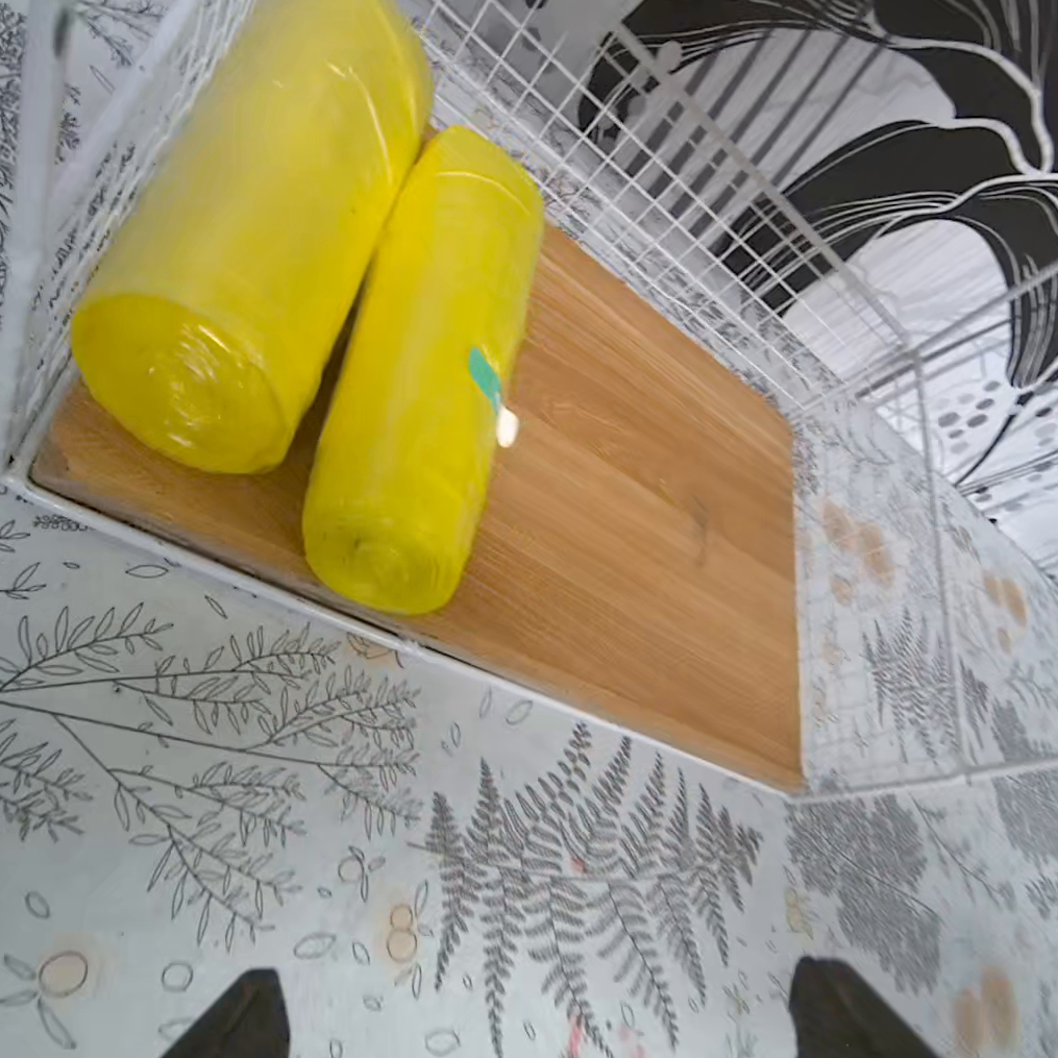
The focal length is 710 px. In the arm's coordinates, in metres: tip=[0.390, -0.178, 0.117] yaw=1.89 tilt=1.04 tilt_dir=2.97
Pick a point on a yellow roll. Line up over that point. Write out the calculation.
Yellow roll: pixel (212, 314)
Spot straight below the gripper: (266, 955)
Gap right in the image ≈ -0.048 m
Gap up in the image ≈ 0.115 m
Image right, in the arm's axes = (cos(yaw), sin(yaw)) = (cos(1.89), sin(1.89)) = (-0.314, 0.949)
Image up, in the arm's axes = (-sin(yaw), cos(yaw)) = (-0.949, -0.314)
Move = gap right × image right + gap up × image up = -0.048 × (-0.314, 0.949) + 0.115 × (-0.949, -0.314) = (-0.094, -0.082) m
New position = tip + move = (0.390, -0.178) + (-0.094, -0.082) = (0.296, -0.260) m
Length of the move = √((-0.094)² + (-0.082)²) = 0.125 m
Already lined up (within 0.02 m)? 0.125 ≥ 0.02, so no
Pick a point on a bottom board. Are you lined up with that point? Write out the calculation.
Bottom board: pixel (629, 605)
Spot straight below the gripper: (266, 955)
Gap right in the image ≈ 0.116 m
Gap up in the image ≈ 0.108 m
Image right, in the arm's axes = (cos(yaw), sin(yaw)) = (cos(1.89), sin(1.89)) = (-0.314, 0.949)
Image up, in the arm's axes = (-sin(yaw), cos(yaw)) = (-0.949, -0.314)
Move = gap right × image right + gap up × image up = 0.116 × (-0.314, 0.949) + 0.108 × (-0.949, -0.314) = (-0.139, 0.076) m
New position = tip + move = (0.390, -0.178) + (-0.139, 0.076) = (0.251, -0.102) m
Length of the move = √((-0.139)² + 0.076²) = 0.158 m
Lined up (within 0.02 m)? 0.158 ≥ 0.02, so no
